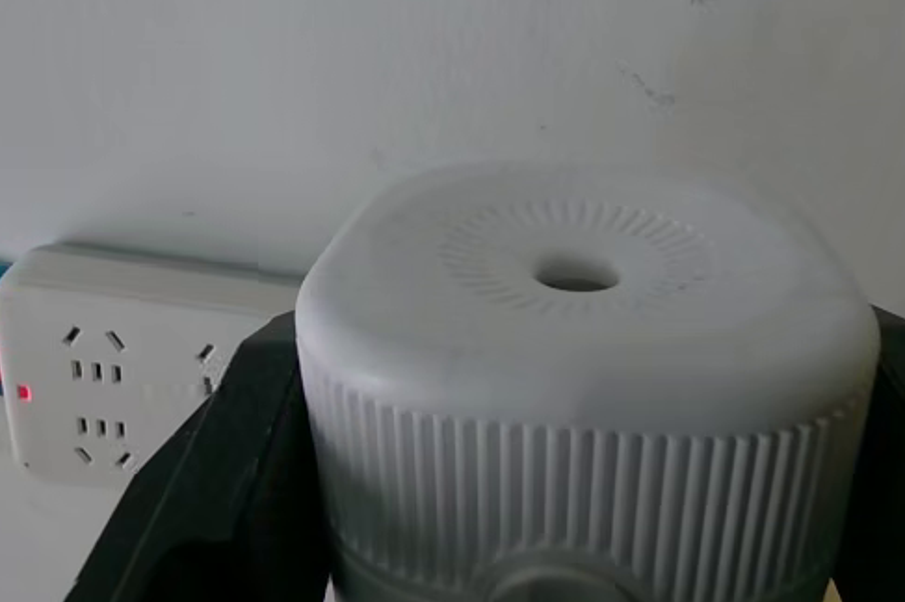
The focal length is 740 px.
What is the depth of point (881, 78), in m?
0.197
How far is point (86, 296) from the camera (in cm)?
21.8
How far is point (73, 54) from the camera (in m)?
0.203
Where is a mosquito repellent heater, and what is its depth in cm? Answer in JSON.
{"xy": [590, 383], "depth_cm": 5.8}
